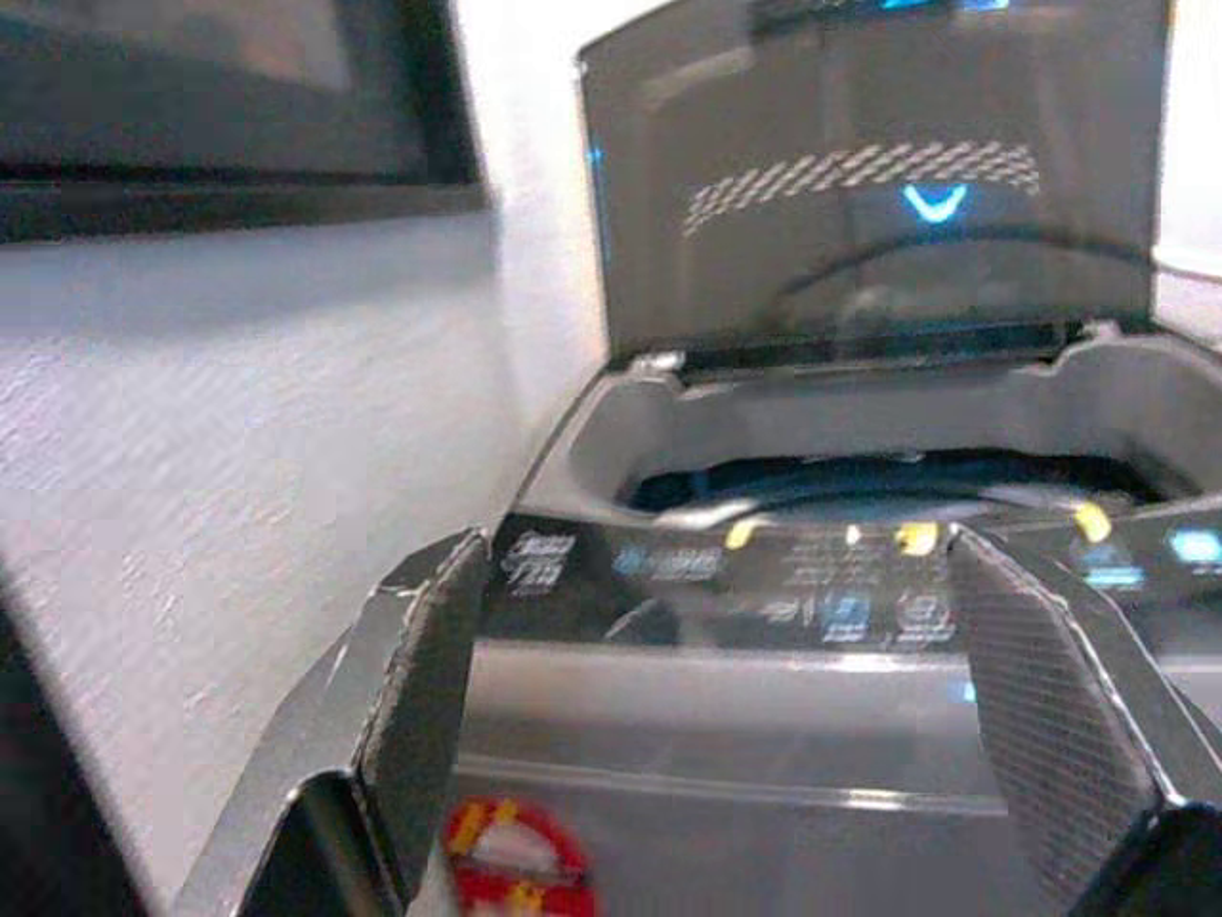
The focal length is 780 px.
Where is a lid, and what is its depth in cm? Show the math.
Pixel: (850, 172)
Opposite edges: (594, 179), (1156, 179)
Span in pixels = 1156 − 594 = 562 px
Actual span ≈ 40.6 cm
Depth = focal length × actual span / span in pixels = 780 × 40.6 / 562 = 56.3 cm
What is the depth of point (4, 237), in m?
0.308
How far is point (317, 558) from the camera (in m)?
0.495
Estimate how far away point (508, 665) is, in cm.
33.5
